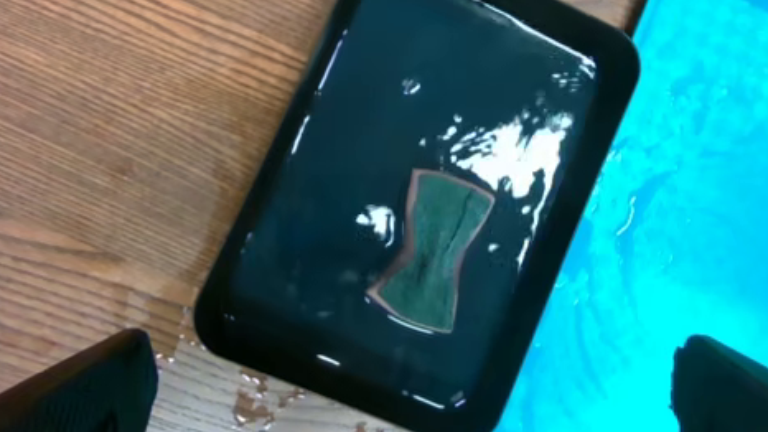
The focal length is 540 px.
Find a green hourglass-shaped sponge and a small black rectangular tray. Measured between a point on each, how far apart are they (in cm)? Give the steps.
Green hourglass-shaped sponge: at (434, 249), depth ≈ 32.6 cm
Small black rectangular tray: at (365, 86), depth ≈ 34.5 cm
Offset across the image ≈ 11.1 cm
Depth offset = 34.5 − 32.6 = 1.9 cm
Distance = √(offset across the image² + depth offset²) = √(11.1² + 1.9²) = 11.3 cm
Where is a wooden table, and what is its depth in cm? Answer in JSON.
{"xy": [51, 68], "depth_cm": 32.3}
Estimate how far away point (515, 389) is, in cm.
35.3
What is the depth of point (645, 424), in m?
0.366
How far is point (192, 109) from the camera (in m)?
0.334
